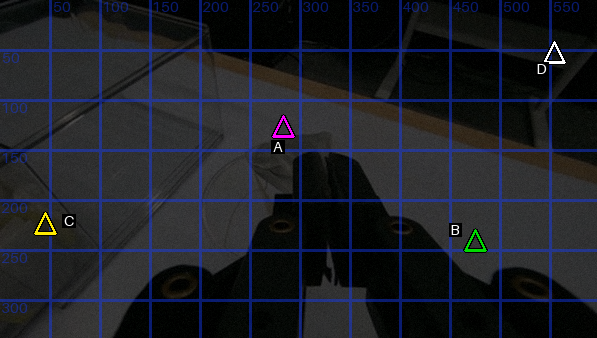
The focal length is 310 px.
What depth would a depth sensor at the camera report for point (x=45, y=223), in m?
About 0.164 m

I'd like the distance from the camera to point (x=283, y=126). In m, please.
About 0.331 m

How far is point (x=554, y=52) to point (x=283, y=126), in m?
About 1.715 m

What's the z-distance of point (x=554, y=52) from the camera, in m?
About 1.429 m

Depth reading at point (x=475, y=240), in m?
About 0.252 m

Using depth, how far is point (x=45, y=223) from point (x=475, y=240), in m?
About 0.298 m

